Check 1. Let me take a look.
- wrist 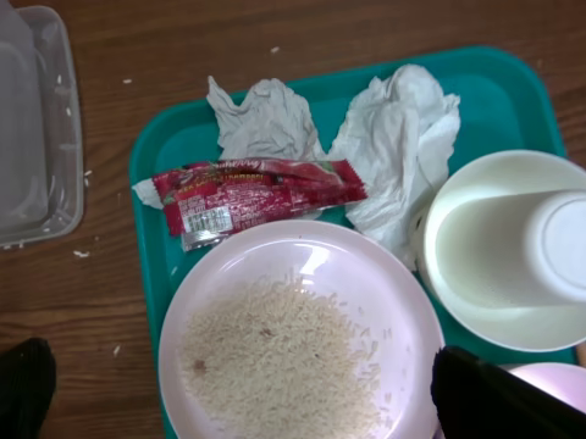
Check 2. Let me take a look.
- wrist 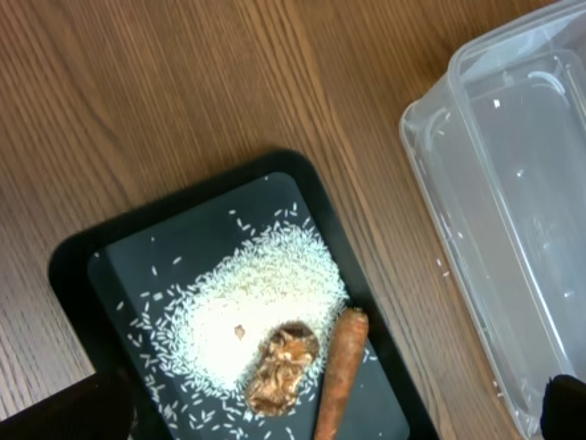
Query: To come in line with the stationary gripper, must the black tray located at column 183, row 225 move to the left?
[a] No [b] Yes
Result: [a]
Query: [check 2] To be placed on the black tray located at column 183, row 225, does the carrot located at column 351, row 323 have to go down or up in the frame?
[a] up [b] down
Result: [a]
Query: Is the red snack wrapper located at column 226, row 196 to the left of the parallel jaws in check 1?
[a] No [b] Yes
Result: [b]
